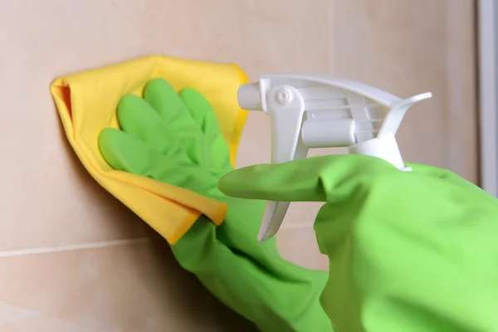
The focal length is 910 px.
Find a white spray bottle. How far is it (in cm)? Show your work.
Pixel: (324, 121)
Endpoints: (242, 108), (432, 95)
Size in the image = √((432 - 242)² + (108 - 95)²) = 190 px
True size ≈ 12.9 cm
Depth = focal length × true size / size in the image = 910 × 12.9 / 190 = 61.8 cm
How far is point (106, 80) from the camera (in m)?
0.704
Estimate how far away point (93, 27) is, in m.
0.722
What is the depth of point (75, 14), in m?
0.710
